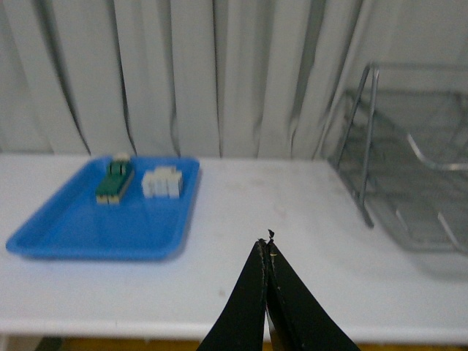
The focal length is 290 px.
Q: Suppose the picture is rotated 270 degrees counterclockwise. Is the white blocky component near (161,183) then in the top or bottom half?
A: Top
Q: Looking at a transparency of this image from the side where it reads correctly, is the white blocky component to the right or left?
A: Left
